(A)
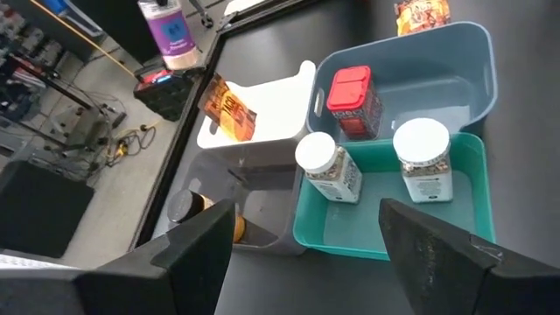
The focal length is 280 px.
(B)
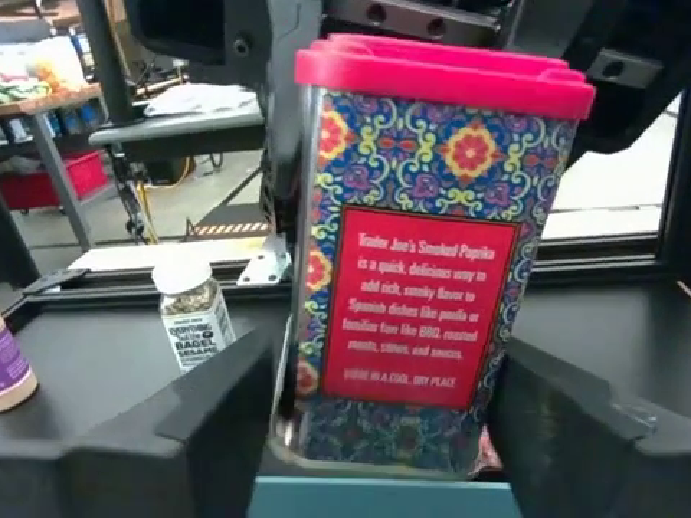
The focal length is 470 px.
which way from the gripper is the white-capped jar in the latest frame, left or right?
left
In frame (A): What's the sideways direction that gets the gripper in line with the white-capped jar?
right
